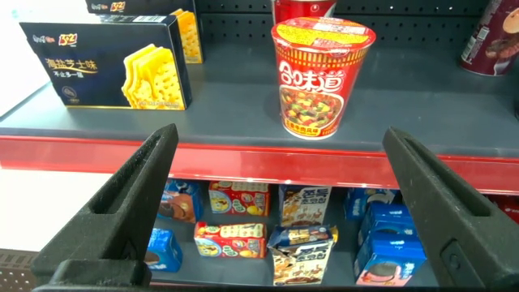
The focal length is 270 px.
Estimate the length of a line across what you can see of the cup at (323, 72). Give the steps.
Real span ≈ 12.3 cm
Opposite edges: (323, 17), (323, 137)
Apparent span = 137 - 17 = 120 px
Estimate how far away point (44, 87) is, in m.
0.367
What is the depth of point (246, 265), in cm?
57.5
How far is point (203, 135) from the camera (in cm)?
29.1
